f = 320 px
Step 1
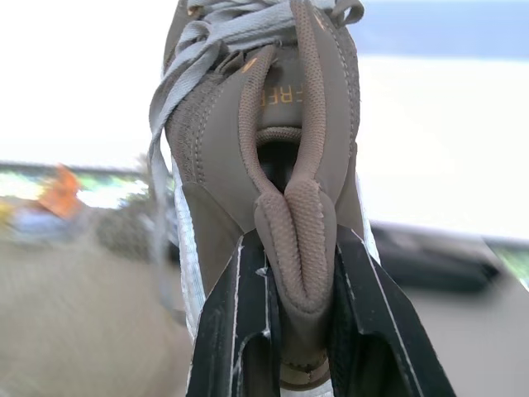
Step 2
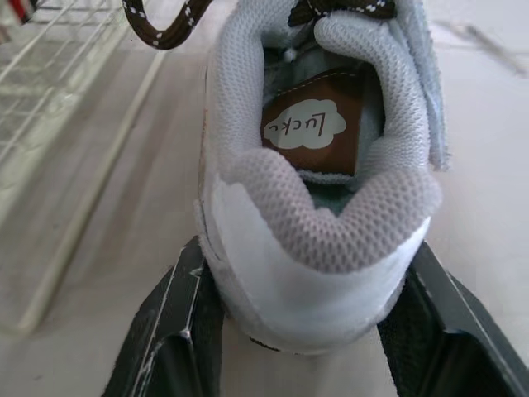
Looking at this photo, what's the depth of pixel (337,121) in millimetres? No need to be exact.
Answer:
Somewhere near 78 mm.
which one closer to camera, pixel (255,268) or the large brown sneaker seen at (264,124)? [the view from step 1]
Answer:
Should be pixel (255,268).
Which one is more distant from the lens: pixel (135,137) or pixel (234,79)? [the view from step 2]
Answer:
Pixel (135,137) is the more distant one.
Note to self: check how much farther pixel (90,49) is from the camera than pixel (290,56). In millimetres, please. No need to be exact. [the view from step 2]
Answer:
Estimated 84 mm.
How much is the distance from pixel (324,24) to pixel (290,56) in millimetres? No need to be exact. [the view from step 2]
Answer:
My estimate is 14 mm.
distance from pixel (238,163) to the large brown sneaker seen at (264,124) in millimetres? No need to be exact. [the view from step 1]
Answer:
They're about 19 mm apart.
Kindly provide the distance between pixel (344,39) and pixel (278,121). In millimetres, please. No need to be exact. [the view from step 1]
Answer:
Close to 37 mm.
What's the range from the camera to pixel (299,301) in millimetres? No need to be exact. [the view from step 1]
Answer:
It's 64 mm away.
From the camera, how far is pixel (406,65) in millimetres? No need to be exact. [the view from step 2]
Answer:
Pixel (406,65) sits about 66 mm away.
